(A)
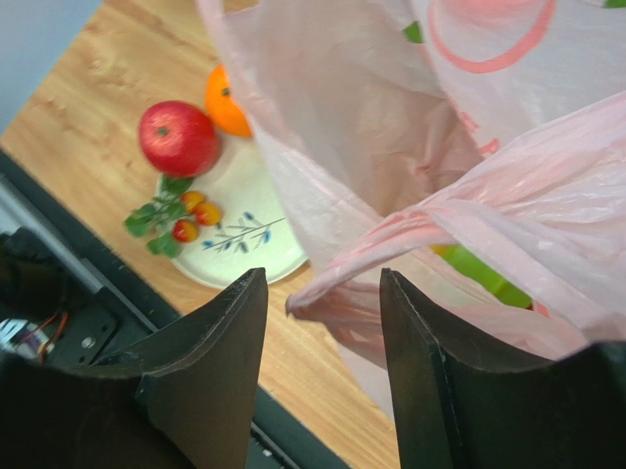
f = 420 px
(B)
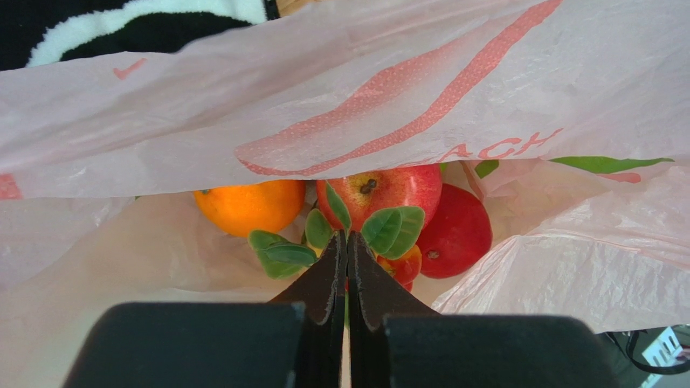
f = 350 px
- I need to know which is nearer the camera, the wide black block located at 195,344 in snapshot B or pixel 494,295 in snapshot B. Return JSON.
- {"value": "wide black block located at 195,344 in snapshot B"}
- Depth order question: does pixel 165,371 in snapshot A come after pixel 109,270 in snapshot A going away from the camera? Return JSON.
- {"value": false}
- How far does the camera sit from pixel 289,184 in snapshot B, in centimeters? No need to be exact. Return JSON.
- {"value_cm": 23}
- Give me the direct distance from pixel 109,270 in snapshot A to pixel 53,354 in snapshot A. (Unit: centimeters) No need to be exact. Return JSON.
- {"value_cm": 11}
